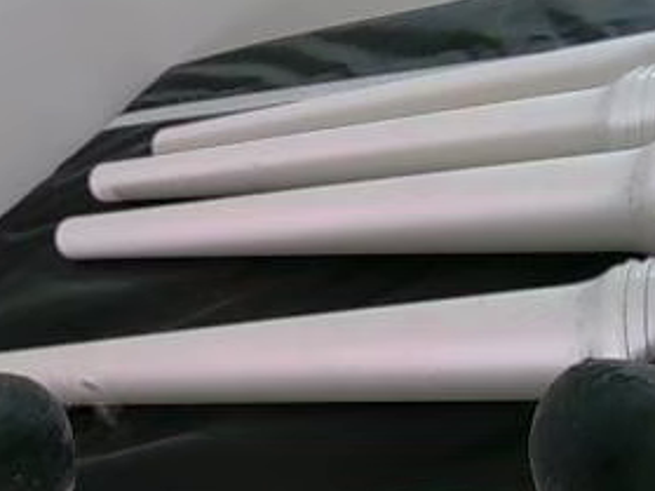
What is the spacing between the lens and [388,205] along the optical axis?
1.340 ft

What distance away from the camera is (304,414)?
0.344m

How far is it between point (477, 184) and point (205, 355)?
12.7 centimetres

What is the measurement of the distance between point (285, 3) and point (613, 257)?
59.5 cm

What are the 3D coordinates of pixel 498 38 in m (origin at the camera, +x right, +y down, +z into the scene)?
(0.098, -0.119, 0.587)

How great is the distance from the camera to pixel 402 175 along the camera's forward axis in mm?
449

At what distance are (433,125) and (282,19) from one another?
0.474 m

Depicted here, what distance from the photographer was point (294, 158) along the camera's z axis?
488 millimetres

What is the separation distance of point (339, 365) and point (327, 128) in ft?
0.720

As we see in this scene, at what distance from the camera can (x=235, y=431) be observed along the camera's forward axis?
35.0 centimetres

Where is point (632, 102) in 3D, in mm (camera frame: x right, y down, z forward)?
(114, -53, 384)

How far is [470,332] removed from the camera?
1.022 ft

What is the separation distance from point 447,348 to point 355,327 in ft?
0.127

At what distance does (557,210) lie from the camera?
356 millimetres

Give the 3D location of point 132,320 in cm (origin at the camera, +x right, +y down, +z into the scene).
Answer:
(-9.6, 3.7, 46.1)

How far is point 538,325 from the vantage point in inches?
11.87

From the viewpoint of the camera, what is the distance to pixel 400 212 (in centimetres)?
40.2
